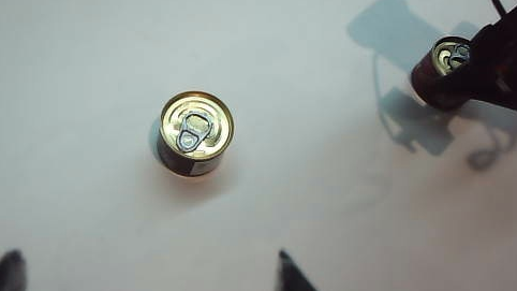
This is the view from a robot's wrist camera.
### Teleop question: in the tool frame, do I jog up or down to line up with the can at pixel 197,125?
down

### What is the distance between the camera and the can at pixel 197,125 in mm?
336 millimeters

